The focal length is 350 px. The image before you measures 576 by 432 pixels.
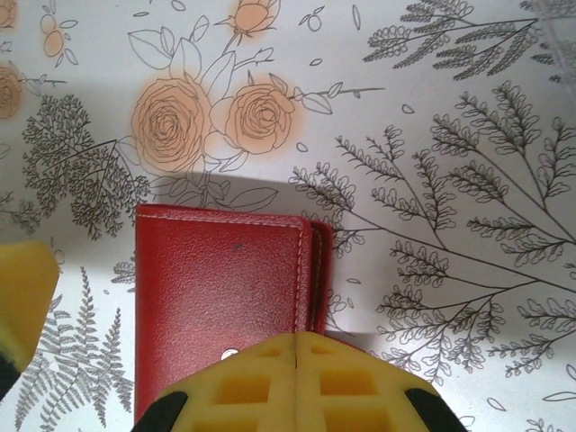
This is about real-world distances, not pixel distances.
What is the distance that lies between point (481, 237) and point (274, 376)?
0.257 feet

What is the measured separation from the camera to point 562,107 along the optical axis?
0.099 metres

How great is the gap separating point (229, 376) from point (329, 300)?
2.48 inches

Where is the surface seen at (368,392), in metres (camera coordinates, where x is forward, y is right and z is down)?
(0.070, 0.016, 0.036)

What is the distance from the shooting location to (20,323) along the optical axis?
0.104 meters

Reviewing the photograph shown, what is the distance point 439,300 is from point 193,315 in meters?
0.085

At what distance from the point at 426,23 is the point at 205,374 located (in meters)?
0.117

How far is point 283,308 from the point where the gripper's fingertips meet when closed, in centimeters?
1.4

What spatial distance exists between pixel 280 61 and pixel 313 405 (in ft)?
0.367

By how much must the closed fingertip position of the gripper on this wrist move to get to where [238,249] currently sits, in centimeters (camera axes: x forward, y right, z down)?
(1.6, -1.7, -2.5)

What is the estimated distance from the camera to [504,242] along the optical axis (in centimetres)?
10.7

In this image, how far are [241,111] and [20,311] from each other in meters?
0.098

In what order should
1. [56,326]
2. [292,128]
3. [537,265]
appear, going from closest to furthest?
[537,265], [292,128], [56,326]

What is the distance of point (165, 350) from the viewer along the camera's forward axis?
13.4 centimetres

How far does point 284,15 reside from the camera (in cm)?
12.6

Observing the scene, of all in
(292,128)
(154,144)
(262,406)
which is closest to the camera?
(262,406)

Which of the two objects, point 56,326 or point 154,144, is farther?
point 56,326

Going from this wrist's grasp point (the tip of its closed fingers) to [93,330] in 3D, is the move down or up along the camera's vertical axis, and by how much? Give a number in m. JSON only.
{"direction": "down", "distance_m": 0.020}

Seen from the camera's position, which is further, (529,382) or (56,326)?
(56,326)

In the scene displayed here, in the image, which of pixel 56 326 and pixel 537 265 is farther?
pixel 56 326

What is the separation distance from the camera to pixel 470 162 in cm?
10.9

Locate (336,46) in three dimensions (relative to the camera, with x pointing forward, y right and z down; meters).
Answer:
(0.120, 0.016, -0.058)

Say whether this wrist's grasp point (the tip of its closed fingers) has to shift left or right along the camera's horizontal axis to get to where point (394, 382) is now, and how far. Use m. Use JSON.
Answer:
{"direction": "right", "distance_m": 0.018}

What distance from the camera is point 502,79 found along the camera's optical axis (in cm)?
10.4

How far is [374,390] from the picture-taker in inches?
2.63

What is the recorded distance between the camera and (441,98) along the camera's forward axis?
0.110m

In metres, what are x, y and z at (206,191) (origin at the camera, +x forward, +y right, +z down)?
(0.142, -0.034, -0.010)
